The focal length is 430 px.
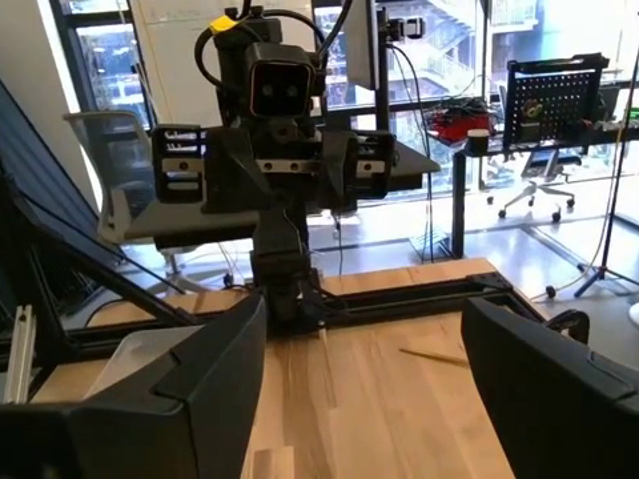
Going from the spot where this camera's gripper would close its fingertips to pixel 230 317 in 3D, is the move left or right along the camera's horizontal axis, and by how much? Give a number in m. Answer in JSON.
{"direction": "left", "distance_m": 0.033}

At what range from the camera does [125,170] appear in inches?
86.92

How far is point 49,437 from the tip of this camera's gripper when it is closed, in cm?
8.2

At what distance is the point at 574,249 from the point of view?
108.77 inches

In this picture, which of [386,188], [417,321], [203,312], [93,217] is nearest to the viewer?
[386,188]

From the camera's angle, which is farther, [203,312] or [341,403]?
[203,312]

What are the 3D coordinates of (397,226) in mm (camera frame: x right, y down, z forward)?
(600, -97, 3281)

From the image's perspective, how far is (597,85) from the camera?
2.064 m

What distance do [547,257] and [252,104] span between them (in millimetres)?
2804

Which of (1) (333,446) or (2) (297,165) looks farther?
(1) (333,446)

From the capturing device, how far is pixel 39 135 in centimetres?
303.5

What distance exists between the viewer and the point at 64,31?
3.112 meters

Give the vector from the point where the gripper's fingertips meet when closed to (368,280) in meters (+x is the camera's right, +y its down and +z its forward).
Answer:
(0.079, 0.059, 0.708)

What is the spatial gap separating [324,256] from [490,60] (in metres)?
2.111

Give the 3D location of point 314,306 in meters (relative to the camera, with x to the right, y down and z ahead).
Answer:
(-0.006, 0.109, 0.704)

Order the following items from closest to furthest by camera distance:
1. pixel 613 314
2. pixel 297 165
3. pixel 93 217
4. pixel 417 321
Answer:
pixel 297 165, pixel 417 321, pixel 613 314, pixel 93 217

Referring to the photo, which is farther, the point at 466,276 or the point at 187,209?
the point at 187,209

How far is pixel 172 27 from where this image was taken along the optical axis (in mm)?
2901

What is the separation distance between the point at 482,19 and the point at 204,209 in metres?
3.708

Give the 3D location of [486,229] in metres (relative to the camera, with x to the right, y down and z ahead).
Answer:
(1.276, -0.076, 3.231)

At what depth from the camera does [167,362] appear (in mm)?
69

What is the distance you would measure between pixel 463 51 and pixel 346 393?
3482 mm

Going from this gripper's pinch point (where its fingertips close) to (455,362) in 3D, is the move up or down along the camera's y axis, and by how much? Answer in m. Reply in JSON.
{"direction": "down", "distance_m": 0.151}

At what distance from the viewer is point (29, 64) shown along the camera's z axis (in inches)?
115.15

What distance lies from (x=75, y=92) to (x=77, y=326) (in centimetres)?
302.8

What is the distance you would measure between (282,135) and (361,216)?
3.237 m

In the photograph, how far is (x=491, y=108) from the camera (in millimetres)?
2687
